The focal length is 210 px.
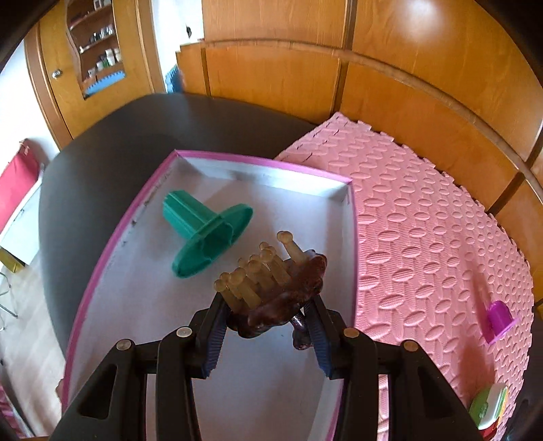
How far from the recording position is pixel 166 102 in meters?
0.484

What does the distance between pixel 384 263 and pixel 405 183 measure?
0.459 feet

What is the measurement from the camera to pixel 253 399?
0.109 meters

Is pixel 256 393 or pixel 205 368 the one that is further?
pixel 256 393

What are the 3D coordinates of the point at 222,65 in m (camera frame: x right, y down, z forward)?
(-0.116, -0.440, 0.395)

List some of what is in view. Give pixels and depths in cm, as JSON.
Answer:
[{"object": "pink-rimmed box", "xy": [152, 305], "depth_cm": 14.0}]

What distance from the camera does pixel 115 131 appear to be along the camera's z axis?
15.97 inches

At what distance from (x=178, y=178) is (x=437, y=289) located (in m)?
0.299

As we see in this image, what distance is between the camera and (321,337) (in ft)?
0.263

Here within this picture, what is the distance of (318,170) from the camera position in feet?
0.611

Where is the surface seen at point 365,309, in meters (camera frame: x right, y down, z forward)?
(0.080, 0.059, 0.149)

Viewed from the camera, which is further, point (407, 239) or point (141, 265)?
point (407, 239)

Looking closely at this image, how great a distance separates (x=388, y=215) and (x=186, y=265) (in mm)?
205

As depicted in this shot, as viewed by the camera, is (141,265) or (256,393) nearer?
(256,393)

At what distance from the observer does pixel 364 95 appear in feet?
0.910

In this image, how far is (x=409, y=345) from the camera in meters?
0.063

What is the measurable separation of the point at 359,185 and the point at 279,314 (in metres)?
0.191

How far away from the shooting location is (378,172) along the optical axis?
24.0 cm
